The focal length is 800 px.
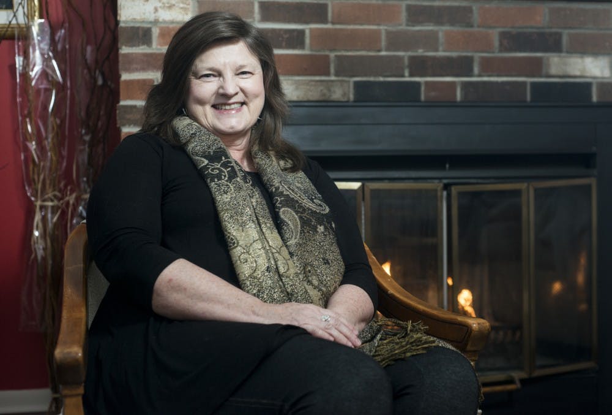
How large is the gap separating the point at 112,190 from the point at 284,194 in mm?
389

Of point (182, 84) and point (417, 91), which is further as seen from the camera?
point (417, 91)

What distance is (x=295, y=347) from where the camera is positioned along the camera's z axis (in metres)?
1.38

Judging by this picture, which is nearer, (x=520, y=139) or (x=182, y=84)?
(x=182, y=84)

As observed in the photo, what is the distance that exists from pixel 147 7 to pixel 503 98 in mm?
1102

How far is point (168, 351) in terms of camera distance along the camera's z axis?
1.48 m

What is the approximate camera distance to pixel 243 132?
193 centimetres

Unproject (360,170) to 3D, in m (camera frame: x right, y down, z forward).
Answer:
(0.17, -0.11, 2.48)

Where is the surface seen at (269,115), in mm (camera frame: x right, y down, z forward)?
(-92, -232, 2016)

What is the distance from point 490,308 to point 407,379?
1.13 meters

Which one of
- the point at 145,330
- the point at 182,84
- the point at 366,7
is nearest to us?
the point at 145,330

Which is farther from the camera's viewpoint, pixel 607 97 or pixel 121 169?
pixel 607 97

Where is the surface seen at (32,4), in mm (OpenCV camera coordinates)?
(-836, -618, 2438)

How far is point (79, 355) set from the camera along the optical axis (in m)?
1.38

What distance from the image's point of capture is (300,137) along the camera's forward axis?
2.37m

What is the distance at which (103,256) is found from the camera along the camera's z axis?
157 centimetres

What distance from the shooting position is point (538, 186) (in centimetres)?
253

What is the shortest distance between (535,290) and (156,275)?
4.83 ft

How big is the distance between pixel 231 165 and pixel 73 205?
96cm

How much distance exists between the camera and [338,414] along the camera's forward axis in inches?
51.1

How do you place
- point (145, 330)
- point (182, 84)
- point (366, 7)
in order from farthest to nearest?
point (366, 7)
point (182, 84)
point (145, 330)

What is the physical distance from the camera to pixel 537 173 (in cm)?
255

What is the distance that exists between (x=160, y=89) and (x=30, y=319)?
39.6 inches
